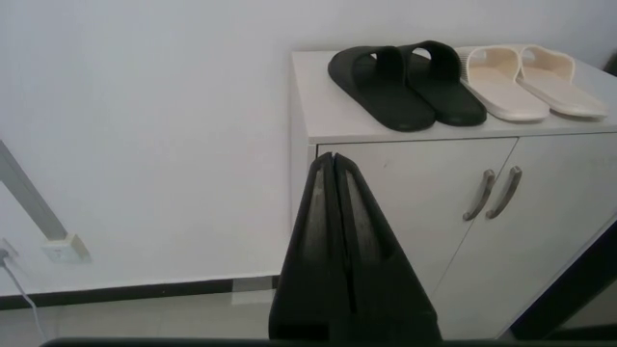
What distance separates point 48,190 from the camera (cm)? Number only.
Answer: 61.5
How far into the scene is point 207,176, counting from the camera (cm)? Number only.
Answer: 63.8
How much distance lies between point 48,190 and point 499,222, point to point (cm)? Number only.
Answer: 80.0
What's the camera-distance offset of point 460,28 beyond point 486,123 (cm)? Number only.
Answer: 19.3
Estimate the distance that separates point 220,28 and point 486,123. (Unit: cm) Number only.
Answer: 39.3
